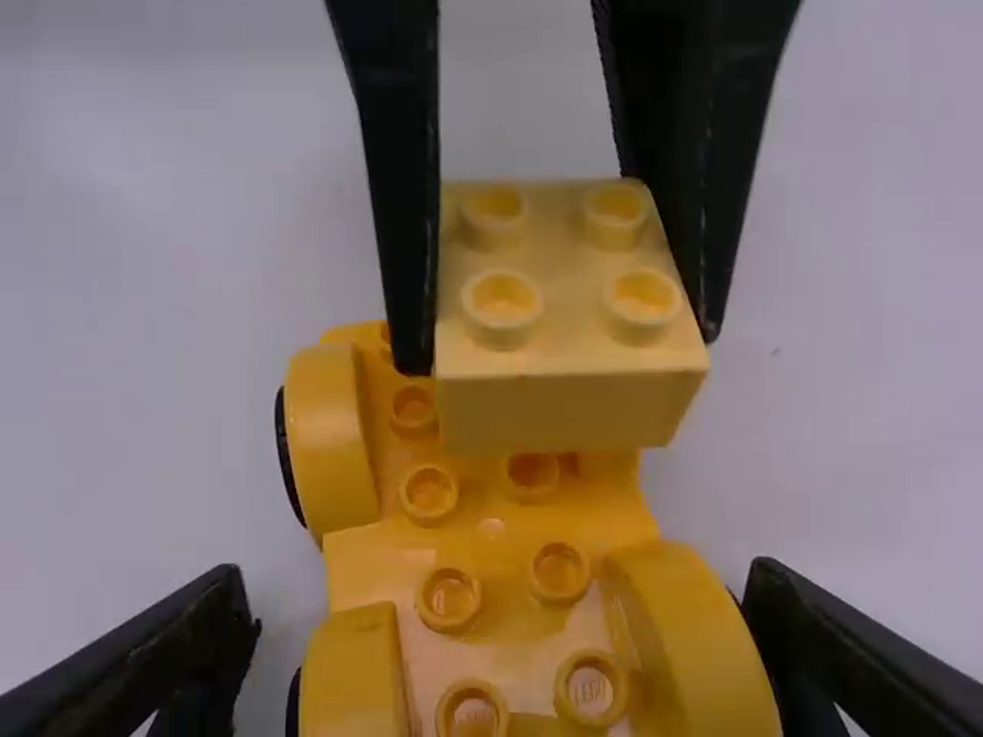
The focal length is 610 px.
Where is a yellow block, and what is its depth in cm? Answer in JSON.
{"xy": [572, 349], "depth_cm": 7.3}
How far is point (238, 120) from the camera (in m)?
0.197
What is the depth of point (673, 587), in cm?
7.7
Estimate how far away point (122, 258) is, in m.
0.160
